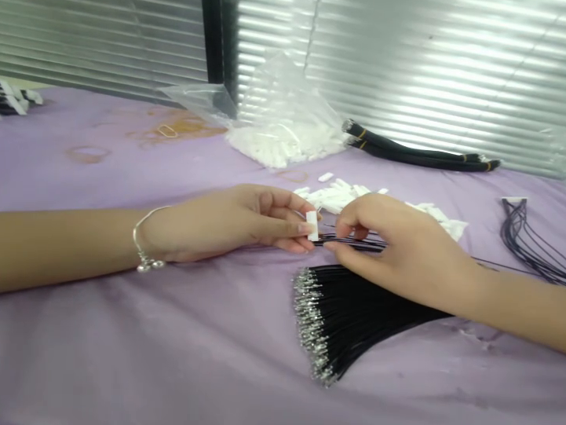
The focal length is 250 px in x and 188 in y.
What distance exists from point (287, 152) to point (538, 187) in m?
0.479

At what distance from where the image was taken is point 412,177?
1.350ft

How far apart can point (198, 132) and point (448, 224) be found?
1.425ft

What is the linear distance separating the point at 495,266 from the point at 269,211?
0.236 m

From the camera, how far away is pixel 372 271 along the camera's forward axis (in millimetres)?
164

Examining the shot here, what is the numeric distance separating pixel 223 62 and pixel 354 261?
565 millimetres

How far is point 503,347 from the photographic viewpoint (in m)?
0.149

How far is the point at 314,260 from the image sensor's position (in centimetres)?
20.6

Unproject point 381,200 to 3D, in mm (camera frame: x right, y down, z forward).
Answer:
(70, -11, 169)

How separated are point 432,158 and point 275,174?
0.341m

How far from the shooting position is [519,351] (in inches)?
5.74

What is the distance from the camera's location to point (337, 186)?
1.079ft

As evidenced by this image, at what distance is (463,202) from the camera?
34.6 cm

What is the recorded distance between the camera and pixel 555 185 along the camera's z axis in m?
0.447

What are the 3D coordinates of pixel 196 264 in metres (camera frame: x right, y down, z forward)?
(-0.065, 0.053, 0.192)

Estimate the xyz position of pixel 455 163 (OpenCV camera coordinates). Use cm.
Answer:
(34.8, -13.0, 47.8)

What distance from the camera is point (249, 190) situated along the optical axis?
7.46 inches
